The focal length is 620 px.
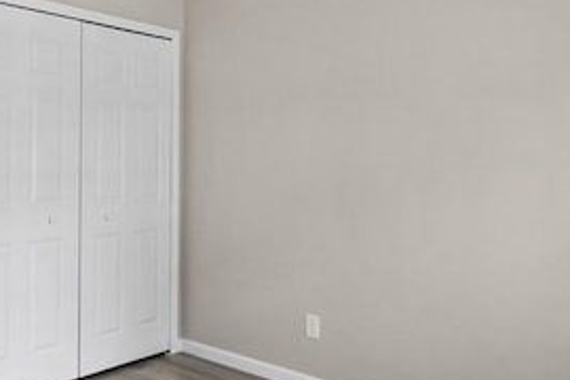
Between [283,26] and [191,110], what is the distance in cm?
85

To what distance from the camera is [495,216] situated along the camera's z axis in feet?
10.1

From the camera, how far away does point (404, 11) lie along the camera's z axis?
3.25 m

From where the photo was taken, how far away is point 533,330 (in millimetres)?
3005

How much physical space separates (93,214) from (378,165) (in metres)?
1.59

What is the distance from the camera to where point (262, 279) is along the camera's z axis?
12.3ft

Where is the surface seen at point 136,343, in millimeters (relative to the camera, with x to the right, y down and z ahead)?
(-939, 958, 3799)

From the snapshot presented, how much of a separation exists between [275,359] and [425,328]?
2.99ft

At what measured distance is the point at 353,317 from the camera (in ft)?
11.3

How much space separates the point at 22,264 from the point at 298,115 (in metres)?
1.73

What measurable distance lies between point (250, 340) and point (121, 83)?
1.74 metres

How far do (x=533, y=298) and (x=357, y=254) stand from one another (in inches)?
31.5

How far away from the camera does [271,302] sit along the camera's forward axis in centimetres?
372

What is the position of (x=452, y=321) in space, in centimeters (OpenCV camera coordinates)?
(74, 61, 319)

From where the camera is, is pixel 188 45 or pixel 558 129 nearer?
pixel 558 129

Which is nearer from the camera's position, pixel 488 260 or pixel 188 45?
pixel 488 260

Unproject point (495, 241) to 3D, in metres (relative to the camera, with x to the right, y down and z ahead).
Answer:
(0.89, 0.23, 3.08)

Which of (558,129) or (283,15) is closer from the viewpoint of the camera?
(558,129)

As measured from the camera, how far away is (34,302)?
10.3 ft

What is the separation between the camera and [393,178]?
3.32 m

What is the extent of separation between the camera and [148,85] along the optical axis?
381 centimetres
